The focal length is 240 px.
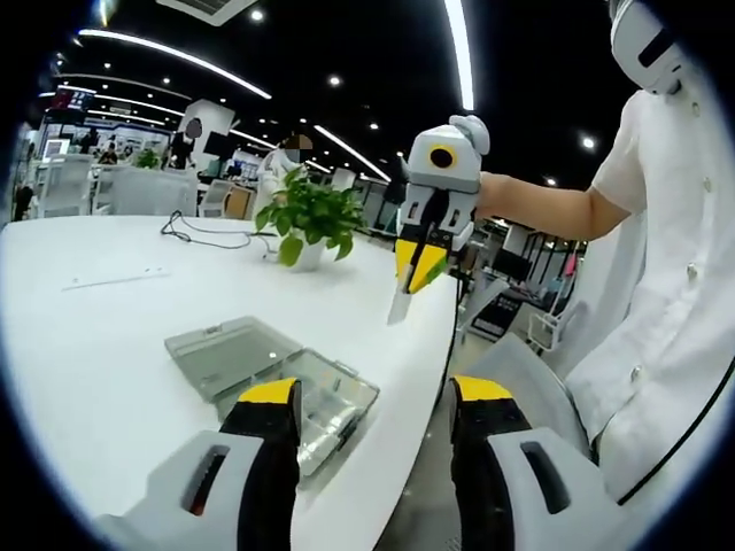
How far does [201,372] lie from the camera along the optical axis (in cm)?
20.2

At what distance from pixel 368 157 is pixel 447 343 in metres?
5.45

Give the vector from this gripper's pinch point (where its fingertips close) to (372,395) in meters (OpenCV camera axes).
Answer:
(-0.003, 0.086, 0.149)

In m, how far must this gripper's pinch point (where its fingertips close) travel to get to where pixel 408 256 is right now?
0.13

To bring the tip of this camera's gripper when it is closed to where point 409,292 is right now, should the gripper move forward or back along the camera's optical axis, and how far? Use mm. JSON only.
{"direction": "forward", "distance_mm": 92}

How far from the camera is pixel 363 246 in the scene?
1762 mm

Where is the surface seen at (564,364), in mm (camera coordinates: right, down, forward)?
(1809, 851, 1629)

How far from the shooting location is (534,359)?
9.92 inches

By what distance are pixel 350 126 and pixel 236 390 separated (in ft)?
16.91

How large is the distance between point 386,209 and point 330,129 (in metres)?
2.21

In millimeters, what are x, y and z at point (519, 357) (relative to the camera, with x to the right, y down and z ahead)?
(203, 115, 276)

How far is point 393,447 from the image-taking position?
235 mm

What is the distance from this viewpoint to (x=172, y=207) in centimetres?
81.7

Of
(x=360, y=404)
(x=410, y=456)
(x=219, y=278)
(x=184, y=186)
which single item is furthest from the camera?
(x=184, y=186)

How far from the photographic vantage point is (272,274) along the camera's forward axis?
629 mm

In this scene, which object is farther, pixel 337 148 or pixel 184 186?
pixel 337 148

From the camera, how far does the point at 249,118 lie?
423.3cm

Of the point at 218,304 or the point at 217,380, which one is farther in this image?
the point at 218,304

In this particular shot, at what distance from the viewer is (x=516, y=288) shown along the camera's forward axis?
274.8 centimetres

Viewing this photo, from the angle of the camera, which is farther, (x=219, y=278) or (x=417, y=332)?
(x=417, y=332)

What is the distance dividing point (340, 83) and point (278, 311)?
153.46 inches

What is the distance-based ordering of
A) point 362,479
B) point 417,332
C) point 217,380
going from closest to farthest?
1. point 362,479
2. point 217,380
3. point 417,332

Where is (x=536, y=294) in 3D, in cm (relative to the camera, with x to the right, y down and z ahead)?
(222.3, 27.2, 272.7)

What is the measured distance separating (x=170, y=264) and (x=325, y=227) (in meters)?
0.45

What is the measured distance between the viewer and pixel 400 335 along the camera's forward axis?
547 mm

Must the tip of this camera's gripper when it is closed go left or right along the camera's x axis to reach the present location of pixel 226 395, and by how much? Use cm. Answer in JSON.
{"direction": "left", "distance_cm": 14.6}

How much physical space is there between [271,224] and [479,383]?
0.70 meters
